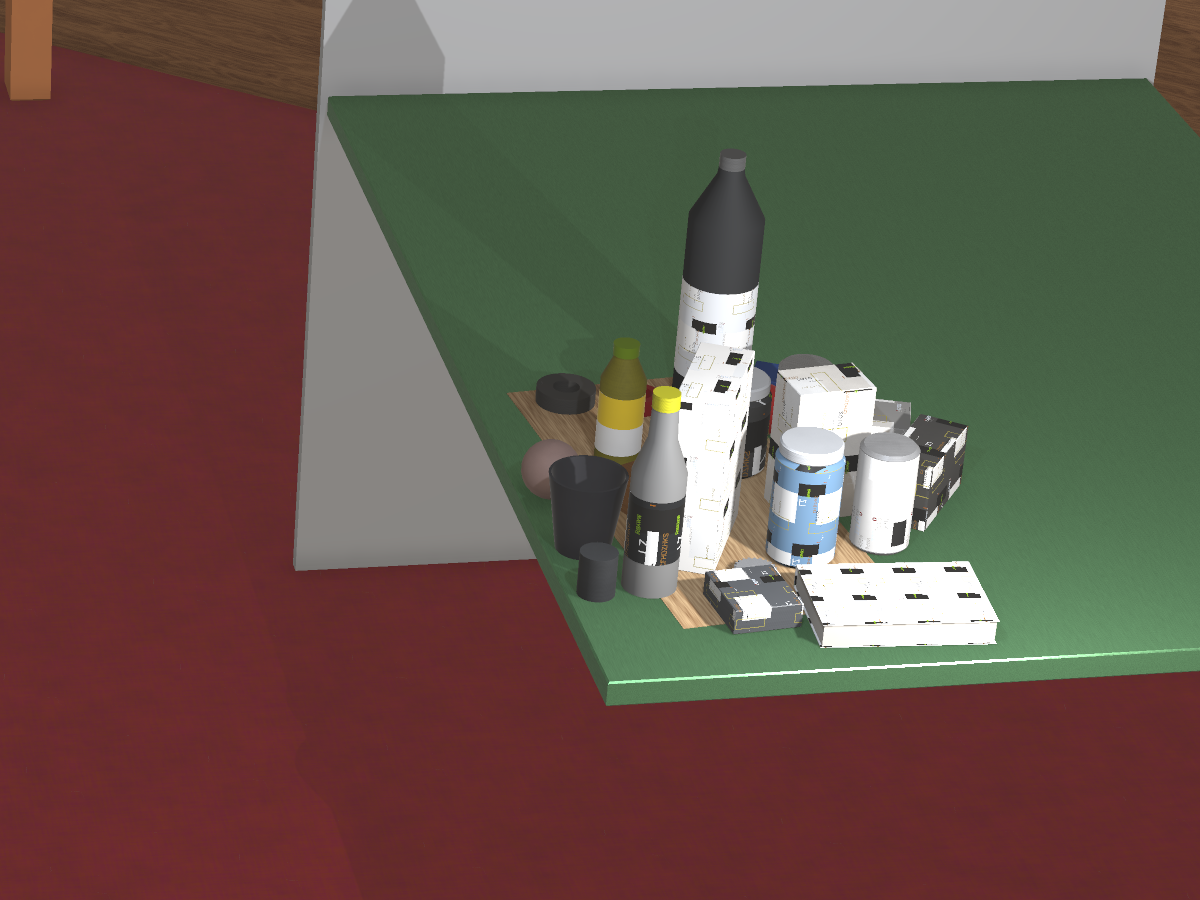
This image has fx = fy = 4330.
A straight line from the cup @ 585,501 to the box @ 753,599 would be 0.21 meters long.
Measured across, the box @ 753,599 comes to 0.09 meters.
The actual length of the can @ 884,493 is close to 0.13 meters.
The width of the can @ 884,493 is 0.07 meters.
